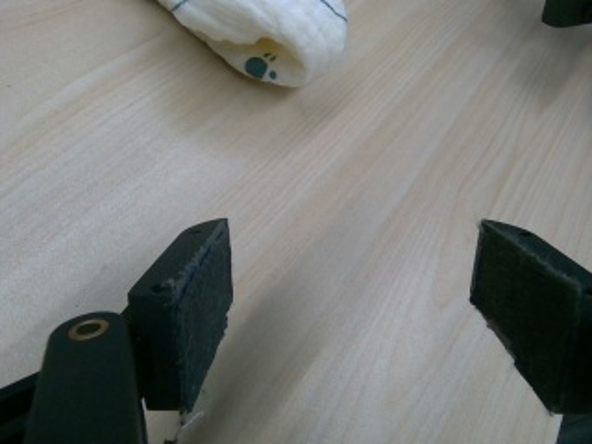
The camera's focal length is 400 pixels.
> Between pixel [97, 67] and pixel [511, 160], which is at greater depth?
Pixel [511, 160]
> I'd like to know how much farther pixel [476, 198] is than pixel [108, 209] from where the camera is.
2.1 inches
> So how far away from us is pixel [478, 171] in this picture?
7.8 inches
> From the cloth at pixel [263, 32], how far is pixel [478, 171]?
5.0 inches
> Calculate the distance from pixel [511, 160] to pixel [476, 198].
1.6 inches
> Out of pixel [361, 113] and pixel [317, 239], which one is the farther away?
Pixel [361, 113]
